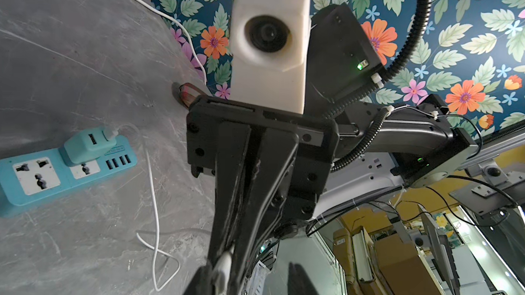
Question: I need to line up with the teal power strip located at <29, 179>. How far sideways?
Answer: 234 millimetres to the left, approximately.

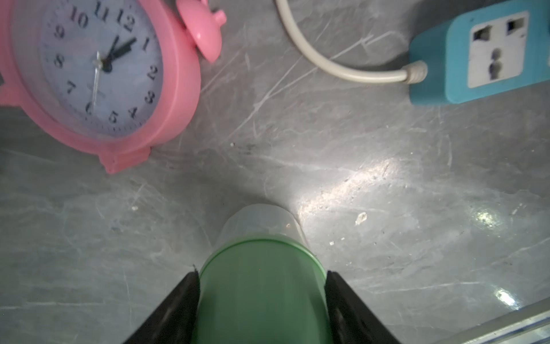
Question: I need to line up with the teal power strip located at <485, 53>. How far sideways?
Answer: 143 millimetres to the right, approximately.

